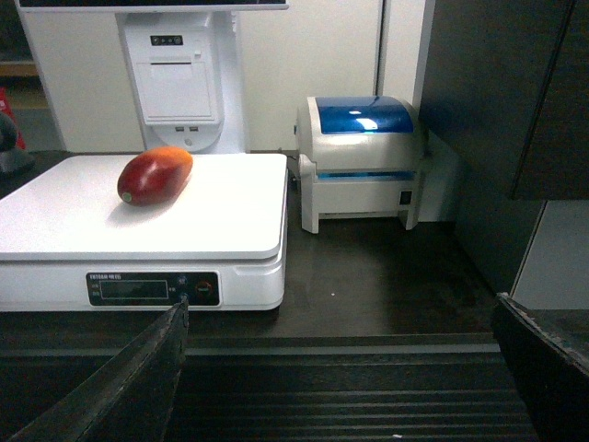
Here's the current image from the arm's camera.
Query: Let me know the depth of the mango. Report lengths in centimetres. Just the number.
Result: 40.7
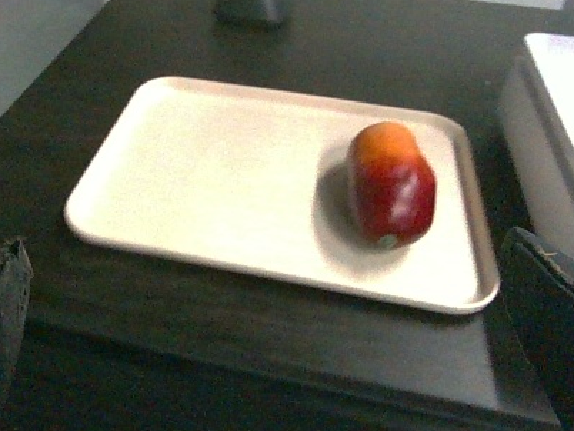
Query: Let me know the depth of the mango. Report lengths in centimetres. Just the number.
Result: 38.5
